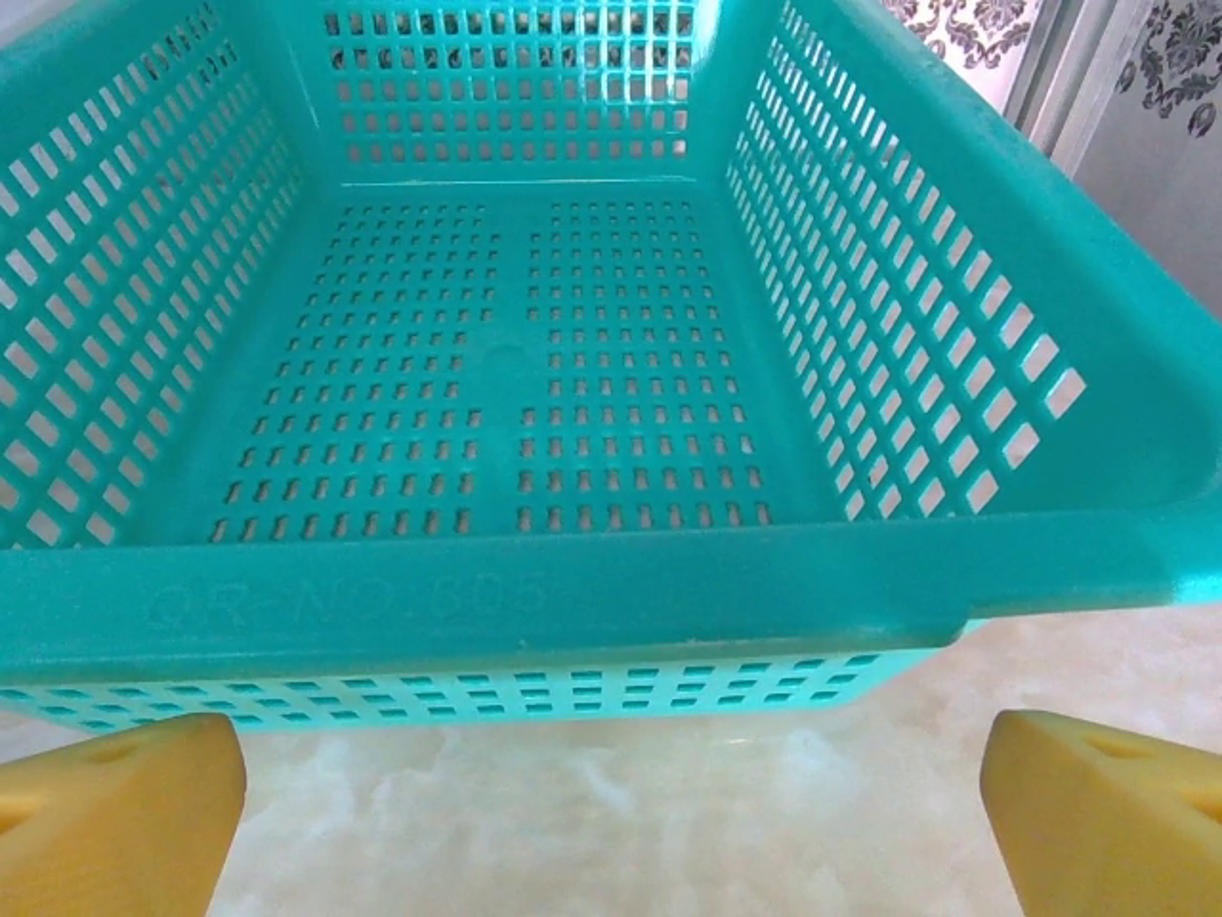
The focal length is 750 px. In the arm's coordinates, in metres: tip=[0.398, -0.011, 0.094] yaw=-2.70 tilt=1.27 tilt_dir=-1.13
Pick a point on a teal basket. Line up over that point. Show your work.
Teal basket: pixel (482, 362)
Where the gripper would land: (616, 750)
Error right in the picture ≈ -0.048 m
Error up in the picture ≈ 0.184 m
Picture right, in the arm's axes = (cos(yaw), sin(yaw)) = (cos(-2.70), sin(-2.70)) = (-0.904, -0.427)
Picture up, in the arm's axes = (-sin(yaw), cos(yaw)) = (0.427, -0.904)
Move = error right × picture right + error up × picture up = -0.048 × (-0.904, -0.427) + 0.184 × (0.427, -0.904) = (0.122, -0.146) m
New position = tip + move = (0.398, -0.011) + (0.122, -0.146) = (0.520, -0.157) m
Distance to move = √(0.122² + (-0.146)²) = 0.190 m
Lined up already (within 0.02 m)? 0.190 ≥ 0.02, so no
